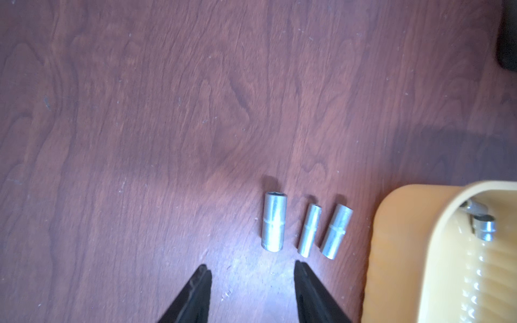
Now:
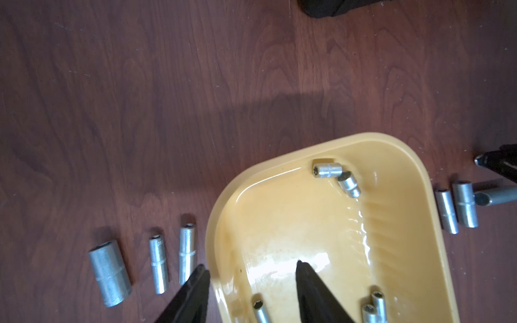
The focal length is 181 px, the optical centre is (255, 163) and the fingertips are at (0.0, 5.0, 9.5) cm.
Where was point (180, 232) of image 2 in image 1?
[337, 208]
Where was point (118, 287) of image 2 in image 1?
[280, 237]
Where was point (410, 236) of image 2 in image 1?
out of view
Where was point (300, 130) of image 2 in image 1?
[455, 162]
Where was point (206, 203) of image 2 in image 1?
[359, 192]
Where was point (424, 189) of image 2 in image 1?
out of view
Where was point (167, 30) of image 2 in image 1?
[386, 27]
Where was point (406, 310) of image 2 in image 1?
out of view
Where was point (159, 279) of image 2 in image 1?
[306, 242]
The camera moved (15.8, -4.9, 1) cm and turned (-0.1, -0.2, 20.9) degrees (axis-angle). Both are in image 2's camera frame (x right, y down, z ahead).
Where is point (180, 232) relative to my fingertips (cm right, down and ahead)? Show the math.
Match in image 1: (337, 208)
Lens distortion: small
Without the rotation = (337, 208) rotated by (0.1, 0.2, -20.9) degrees = (348, 175)
Shift in x = 348 − 180 = 168 px
Pixels from centre = 348 − 255 = 93 px
Depth = (focal length × move right − pixels from centre × move ahead) / shift = (181 × 15.8 − 93 × 1) / 168 = (2859.8 − 93) / 168 = 2766.8 / 168 = 16.5 cm
Right of the camera ≈ -6.8 cm
Down from the camera ≈ 5.9 cm
Offset = (right, down, depth) − fingertips = (-6.8, 5.9, 16.5) − (0.0, 5.0, 9.5) = (-6.8, 0.9, 7.0) cm
Between the fingers? no
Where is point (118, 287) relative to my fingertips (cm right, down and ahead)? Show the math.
Match in image 1: (280, 237)
Lens distortion: small
Without the rotation = (280, 237) rotated by (0.1, 0.2, -20.9) degrees = (305, 223)
Shift in x = 305 − 118 = 187 px
Pixels from centre = 305 − 255 = 50 px
Depth = (focal length × move right − pixels from centre × move ahead) / shift = (181 × 15.8 − 50 × 1) / 187 = (2859.8 − 50) / 187 = 2809.8 / 187 = 15.0 cm
Right of the camera ≈ -11.4 cm
Down from the camera ≈ 9.6 cm
Offset = (right, down, depth) − fingertips = (-11.4, 9.6, 15.0) − (0.0, 5.0, 9.5) = (-11.4, 4.6, 5.5) cm
Between the fingers? no
